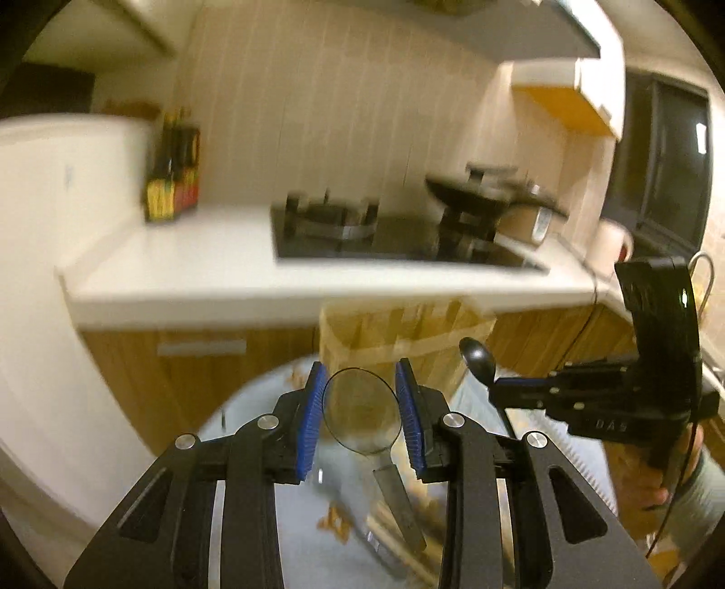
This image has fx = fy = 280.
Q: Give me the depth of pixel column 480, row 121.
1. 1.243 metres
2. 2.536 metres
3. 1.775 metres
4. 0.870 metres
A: 4.
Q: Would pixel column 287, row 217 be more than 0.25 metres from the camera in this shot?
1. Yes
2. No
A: 1.
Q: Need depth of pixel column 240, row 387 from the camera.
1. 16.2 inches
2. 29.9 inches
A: 1.
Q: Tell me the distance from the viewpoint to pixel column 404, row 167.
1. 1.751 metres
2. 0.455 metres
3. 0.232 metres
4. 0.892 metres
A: 4.
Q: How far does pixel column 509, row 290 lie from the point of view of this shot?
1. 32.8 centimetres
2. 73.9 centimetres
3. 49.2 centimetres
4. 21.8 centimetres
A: 3.
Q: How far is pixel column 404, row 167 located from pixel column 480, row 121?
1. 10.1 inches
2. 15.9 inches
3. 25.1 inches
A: 2.
